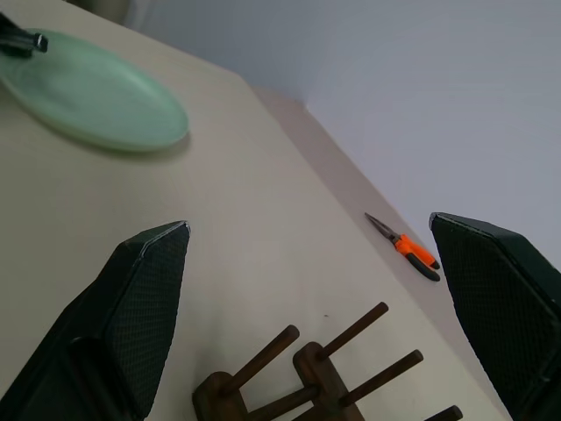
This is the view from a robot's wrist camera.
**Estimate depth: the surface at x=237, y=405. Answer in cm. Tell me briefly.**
It's about 20.6 cm away.

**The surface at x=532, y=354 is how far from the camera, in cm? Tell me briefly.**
Its depth is about 6.2 cm.

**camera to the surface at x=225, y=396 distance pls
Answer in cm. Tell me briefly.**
About 20.6 cm from the camera.

